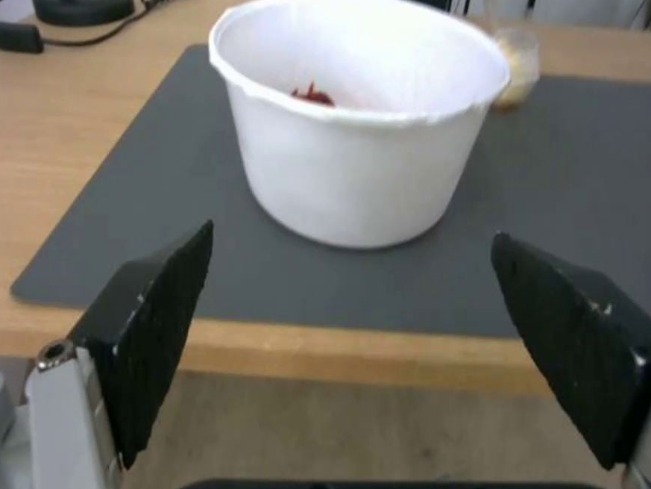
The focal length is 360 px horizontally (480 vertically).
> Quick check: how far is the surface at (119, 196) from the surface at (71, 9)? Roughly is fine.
Just about 40cm.
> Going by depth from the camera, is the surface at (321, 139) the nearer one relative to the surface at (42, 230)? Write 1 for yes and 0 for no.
1
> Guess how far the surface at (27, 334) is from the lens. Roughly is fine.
It's about 22cm away.
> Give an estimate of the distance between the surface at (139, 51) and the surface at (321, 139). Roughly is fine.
~42cm
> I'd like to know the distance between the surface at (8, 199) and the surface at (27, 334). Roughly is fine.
About 12cm.
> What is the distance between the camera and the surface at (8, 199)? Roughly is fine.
Somewhere near 28cm.
